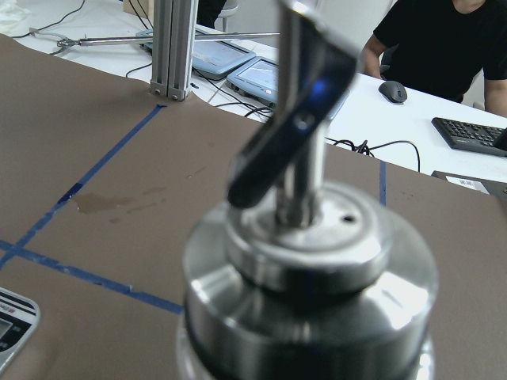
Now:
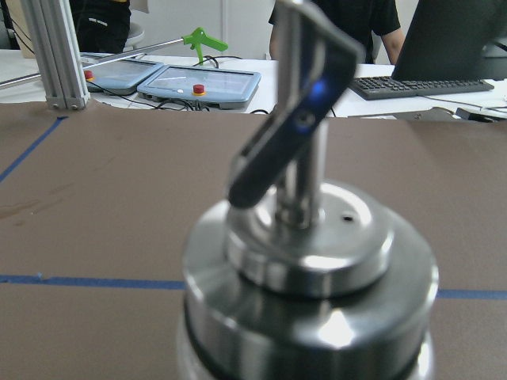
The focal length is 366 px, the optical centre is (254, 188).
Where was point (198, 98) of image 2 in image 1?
hidden
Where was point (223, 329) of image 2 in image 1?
moved
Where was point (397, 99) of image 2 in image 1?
[484, 155]
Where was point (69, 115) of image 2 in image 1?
[168, 104]
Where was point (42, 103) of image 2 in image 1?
[144, 83]
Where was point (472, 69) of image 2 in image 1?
out of view
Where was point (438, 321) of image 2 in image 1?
out of view
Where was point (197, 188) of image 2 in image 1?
hidden
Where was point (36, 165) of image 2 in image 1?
[134, 156]
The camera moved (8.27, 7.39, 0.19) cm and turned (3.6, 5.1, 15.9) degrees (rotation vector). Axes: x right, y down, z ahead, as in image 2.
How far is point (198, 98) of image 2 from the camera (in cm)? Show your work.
Same point in image 1: hidden, so can't triangulate
Depth by eye ~ 90.4 cm
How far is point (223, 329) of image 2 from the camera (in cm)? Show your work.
Same point in image 1: it moved, so can't triangulate
Depth by eye ~ 11.5 cm
